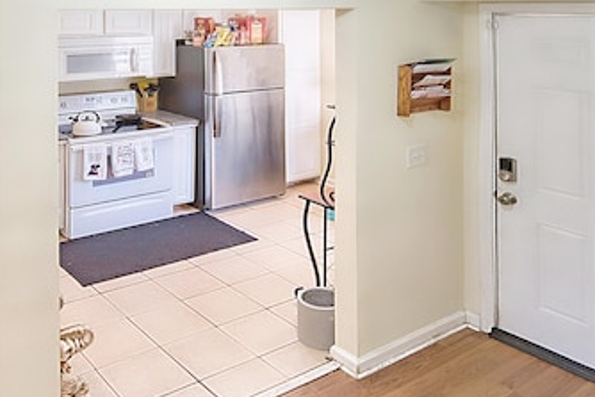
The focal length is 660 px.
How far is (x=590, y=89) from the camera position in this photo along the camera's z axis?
3449mm

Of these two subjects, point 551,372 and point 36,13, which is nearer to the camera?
point 36,13

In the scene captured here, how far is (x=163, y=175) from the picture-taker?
615 cm

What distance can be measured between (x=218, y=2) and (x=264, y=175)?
4193mm

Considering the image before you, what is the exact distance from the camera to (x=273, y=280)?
190 inches

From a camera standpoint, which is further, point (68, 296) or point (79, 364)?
point (68, 296)

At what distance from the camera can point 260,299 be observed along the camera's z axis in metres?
4.48

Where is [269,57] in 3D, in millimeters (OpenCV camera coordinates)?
(-290, -1375, 6598)

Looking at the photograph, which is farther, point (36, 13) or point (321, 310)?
point (321, 310)

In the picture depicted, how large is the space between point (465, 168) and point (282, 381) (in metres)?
1.61

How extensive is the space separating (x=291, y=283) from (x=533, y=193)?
1762mm

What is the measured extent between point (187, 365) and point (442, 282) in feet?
5.04

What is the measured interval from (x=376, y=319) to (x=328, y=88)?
4.20 metres

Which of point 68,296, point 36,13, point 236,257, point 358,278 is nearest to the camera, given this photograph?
point 36,13

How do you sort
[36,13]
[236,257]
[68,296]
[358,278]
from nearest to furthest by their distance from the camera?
[36,13]
[358,278]
[68,296]
[236,257]

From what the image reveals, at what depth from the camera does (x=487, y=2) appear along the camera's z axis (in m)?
3.65

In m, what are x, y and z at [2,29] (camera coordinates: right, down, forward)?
(-0.93, -0.54, 2.00)

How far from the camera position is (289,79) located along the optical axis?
7.03 metres

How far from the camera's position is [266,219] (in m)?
6.30

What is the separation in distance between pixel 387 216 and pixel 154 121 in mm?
3374

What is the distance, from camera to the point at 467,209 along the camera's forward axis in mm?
4000

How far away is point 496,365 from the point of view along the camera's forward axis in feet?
12.0

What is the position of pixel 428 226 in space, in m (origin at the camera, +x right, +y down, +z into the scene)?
(0.70, 0.16, 3.79)
